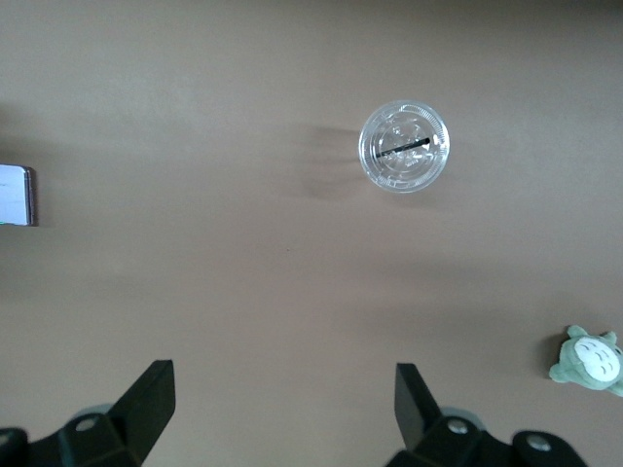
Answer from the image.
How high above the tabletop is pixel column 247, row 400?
~0.0 in

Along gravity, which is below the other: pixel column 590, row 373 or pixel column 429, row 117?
pixel column 590, row 373

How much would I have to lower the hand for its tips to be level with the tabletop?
~15.9 in

